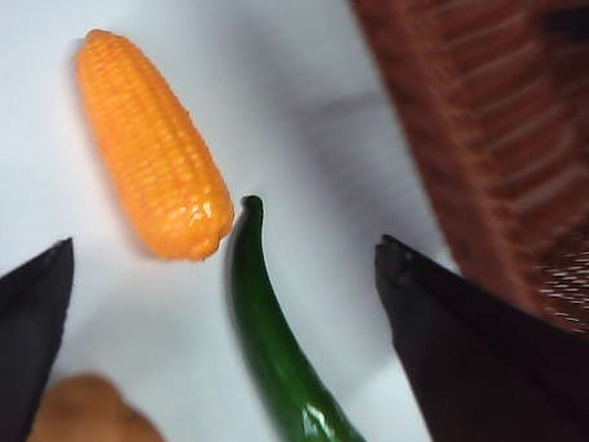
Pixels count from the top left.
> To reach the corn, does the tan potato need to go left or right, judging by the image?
Right
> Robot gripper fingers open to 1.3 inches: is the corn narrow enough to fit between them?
No
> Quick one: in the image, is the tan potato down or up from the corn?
Down
